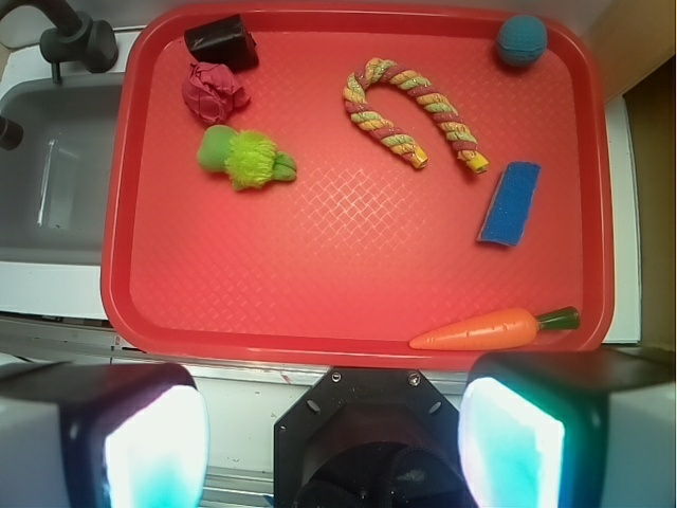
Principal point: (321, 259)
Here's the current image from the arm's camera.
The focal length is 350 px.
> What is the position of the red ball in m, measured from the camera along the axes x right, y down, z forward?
(-0.086, -0.133, 0.271)
